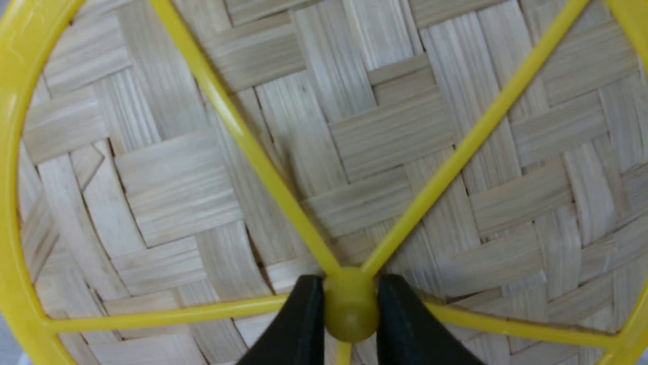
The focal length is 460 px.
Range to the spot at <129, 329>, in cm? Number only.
12.7
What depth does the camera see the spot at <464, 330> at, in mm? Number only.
132
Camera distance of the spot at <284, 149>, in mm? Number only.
117
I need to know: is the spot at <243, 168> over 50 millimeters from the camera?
Yep.
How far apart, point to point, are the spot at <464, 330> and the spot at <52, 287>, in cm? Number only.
11.4
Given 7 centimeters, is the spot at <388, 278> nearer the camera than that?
Nope.
